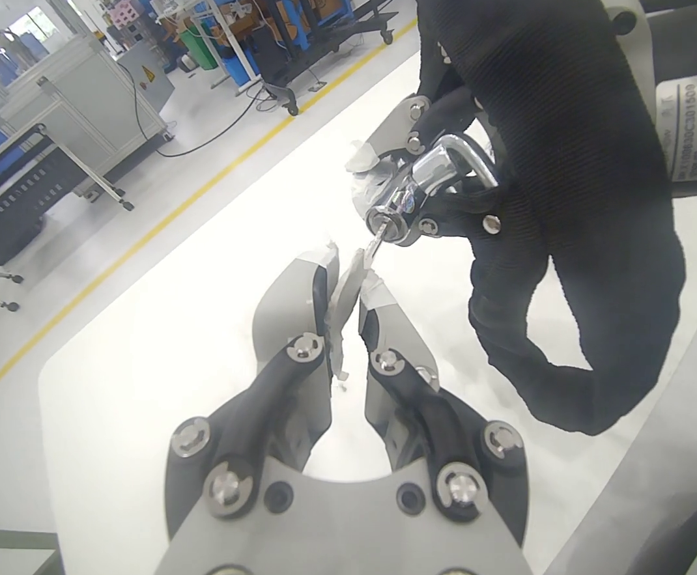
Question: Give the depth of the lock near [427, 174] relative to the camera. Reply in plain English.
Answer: That's 11.9 cm.

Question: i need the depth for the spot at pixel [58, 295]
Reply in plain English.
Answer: 192.3 cm, roughly.

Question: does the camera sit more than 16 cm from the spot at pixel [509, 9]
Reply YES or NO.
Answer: NO

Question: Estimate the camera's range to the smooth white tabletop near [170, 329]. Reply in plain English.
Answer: Somewhere near 42.9 cm.

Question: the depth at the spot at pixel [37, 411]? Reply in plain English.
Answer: 141.3 cm or so.

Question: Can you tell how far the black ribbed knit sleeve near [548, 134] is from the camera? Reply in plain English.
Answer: 8.1 cm from the camera.

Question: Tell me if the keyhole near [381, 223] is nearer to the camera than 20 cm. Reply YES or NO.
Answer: YES

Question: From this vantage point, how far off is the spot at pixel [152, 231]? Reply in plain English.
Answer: 195.5 cm from the camera.

